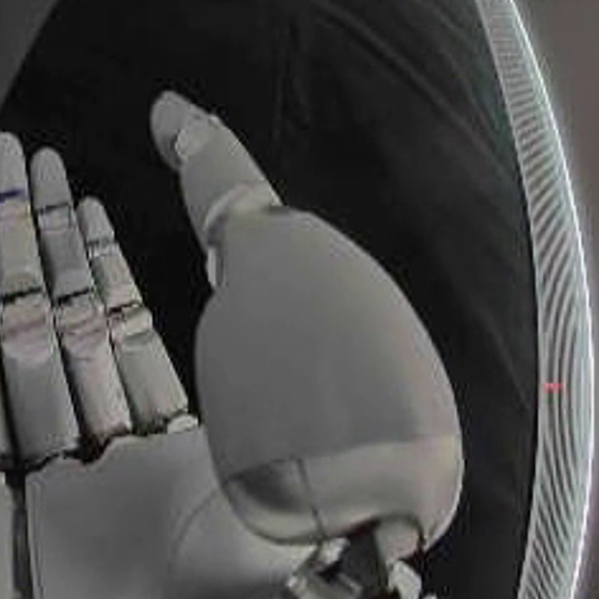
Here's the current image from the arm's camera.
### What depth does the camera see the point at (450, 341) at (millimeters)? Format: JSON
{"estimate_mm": 1039}

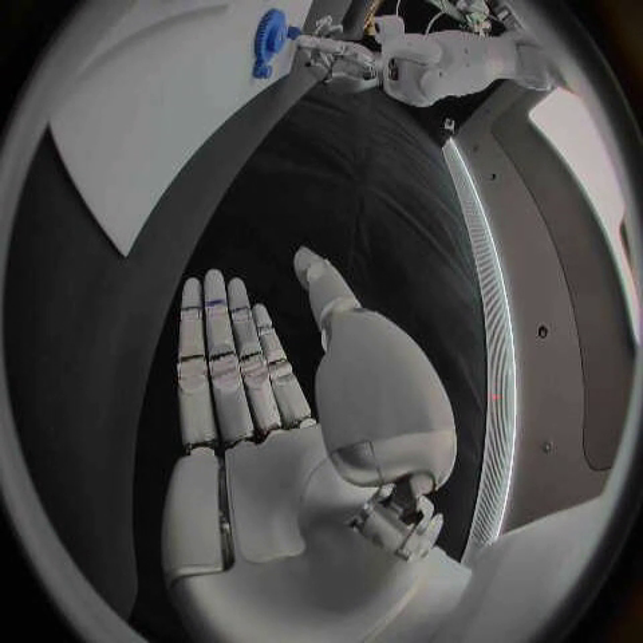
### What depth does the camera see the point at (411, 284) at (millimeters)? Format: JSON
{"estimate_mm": 880}

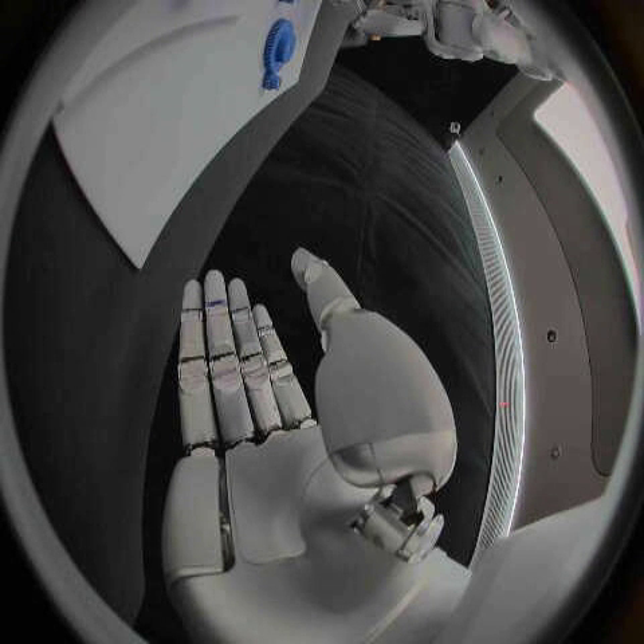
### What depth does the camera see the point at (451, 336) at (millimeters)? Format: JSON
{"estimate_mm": 905}

